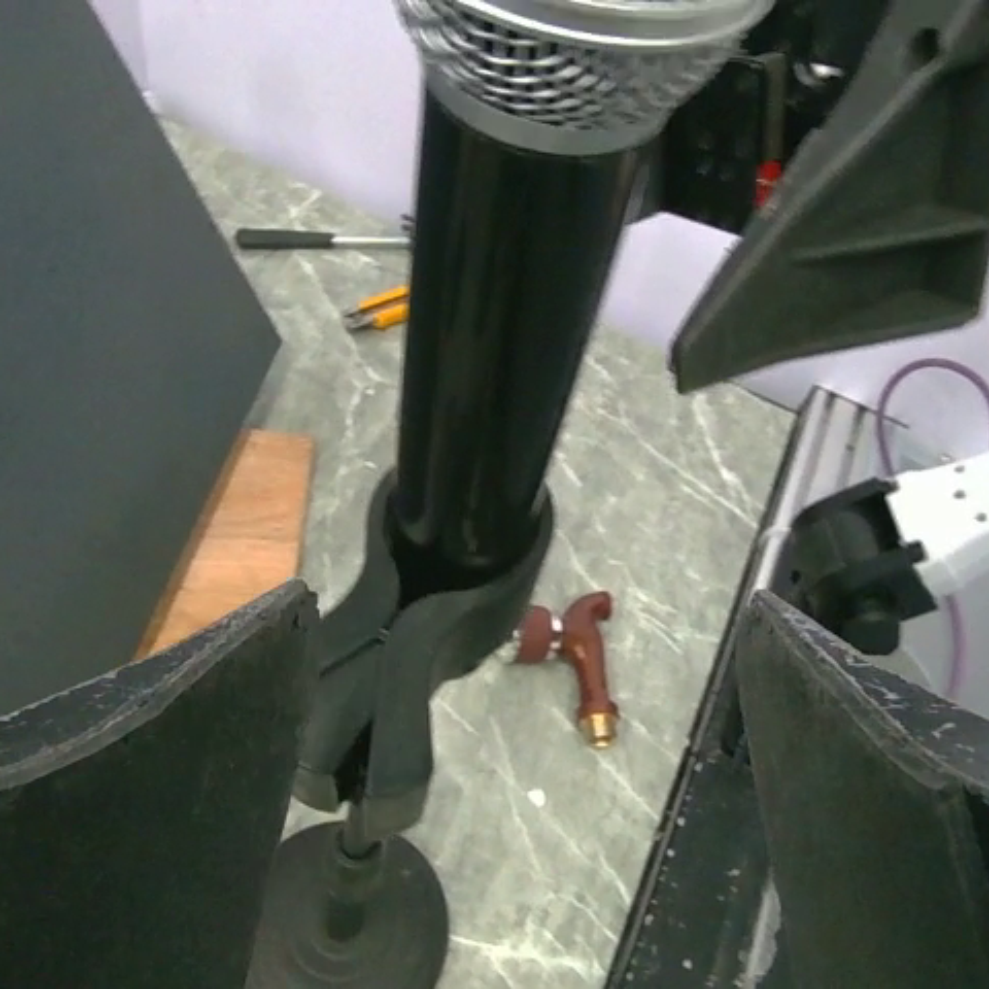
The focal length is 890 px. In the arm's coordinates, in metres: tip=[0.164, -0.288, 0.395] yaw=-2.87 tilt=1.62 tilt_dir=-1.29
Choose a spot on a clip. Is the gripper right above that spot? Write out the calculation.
Clip: at (435, 598)
Where the gripper would land: below the picture
Gap right in the picture ≈ -0.013 m
Gap up in the picture ≈ 0.037 m
Picture right, in the arm's axes = (cos(yaw), sin(yaw)) = (cos(-2.87), sin(-2.87)) = (-0.963, -0.268)
Picture up, in the arm's axes = (-sin(yaw), cos(yaw)) = (0.268, -0.963)
Move = gap right × picture right + gap up × picture up = -0.013 × (-0.963, -0.268) + 0.037 × (0.268, -0.963) = (0.022, -0.032) m
Goal = tip + move = (0.164, -0.288) + (0.022, -0.032) = (0.186, -0.320) m
Length of the move = √(0.022² + (-0.032)²) = 0.039 m
Lined up (within 0.02 m)? 0.039 ≥ 0.02, so no
